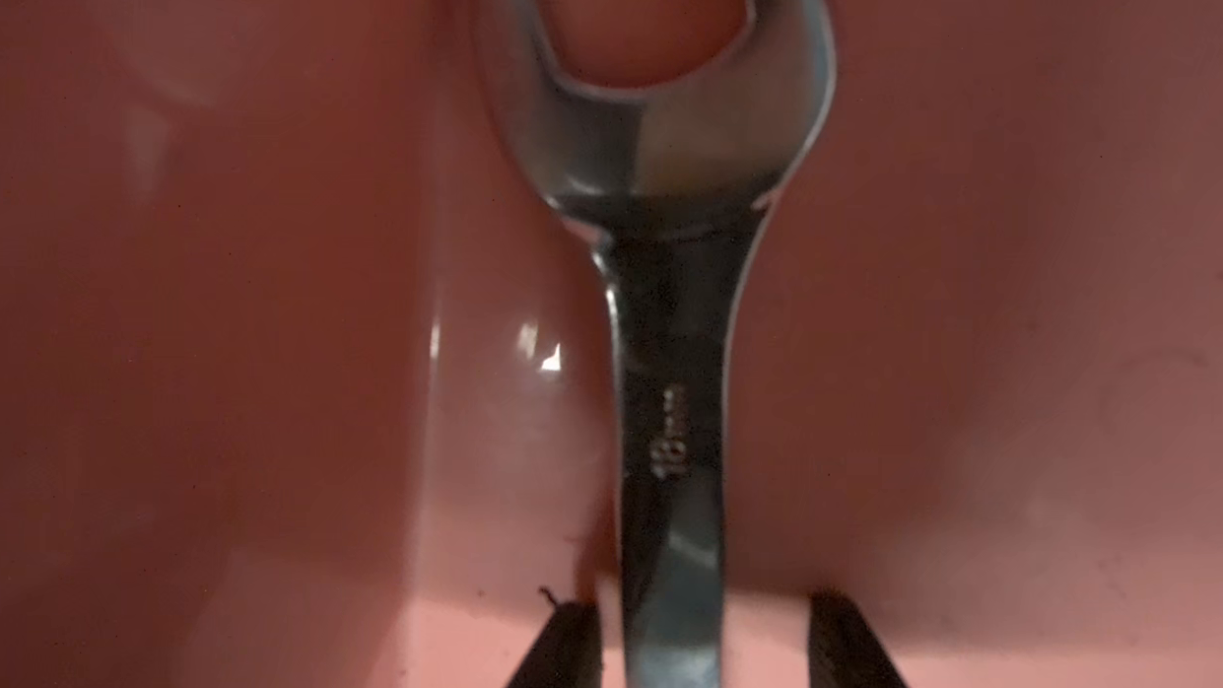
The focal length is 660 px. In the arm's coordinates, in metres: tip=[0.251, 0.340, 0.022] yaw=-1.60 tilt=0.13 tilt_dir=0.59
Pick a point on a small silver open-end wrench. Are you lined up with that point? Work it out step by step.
Small silver open-end wrench: at (669, 406)
Where the gripper would land: (711, 636)
Offset right in the image ~ -0.005 m
Offset up in the image ~ 0.037 m
Image right, in the arm's axes = (cos(yaw), sin(yaw)) = (cos(-1.60), sin(-1.60)) = (-0.029, -1.000)
Image up, in the arm's axes = (-sin(yaw), cos(yaw)) = (1.000, -0.029)
Move = offset right * image right + offset up * image up = -0.005 * (-0.029, -1.000) + 0.037 * (1.000, -0.029) = (0.037, 0.004) m
Target = tip + move = (0.251, 0.340) + (0.037, 0.004) = (0.288, 0.344) m
Distance to move = sqrt(0.037**2 + 0.004**2) = 0.037 m
Lined up (within 0.02 m)? 0.037 >= 0.02, so no
